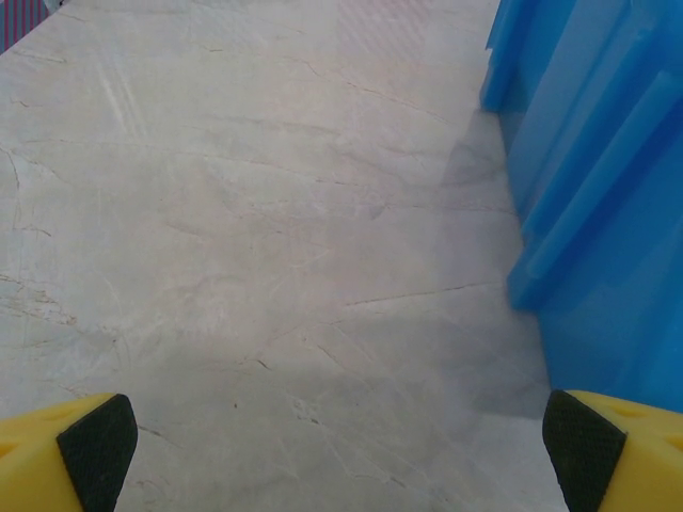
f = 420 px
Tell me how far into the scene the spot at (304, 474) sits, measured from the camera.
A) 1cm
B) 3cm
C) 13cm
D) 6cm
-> C)
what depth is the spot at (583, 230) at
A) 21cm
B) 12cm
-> B)
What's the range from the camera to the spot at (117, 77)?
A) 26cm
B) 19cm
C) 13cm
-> A)
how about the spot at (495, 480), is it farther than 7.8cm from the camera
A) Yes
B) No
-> A)
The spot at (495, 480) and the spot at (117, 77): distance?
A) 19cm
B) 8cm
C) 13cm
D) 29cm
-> D)
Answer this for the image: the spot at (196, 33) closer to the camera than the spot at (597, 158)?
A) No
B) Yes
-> A)
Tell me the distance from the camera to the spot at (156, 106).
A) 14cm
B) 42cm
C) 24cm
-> C)
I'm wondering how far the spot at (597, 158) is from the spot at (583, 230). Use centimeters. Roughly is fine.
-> 2cm
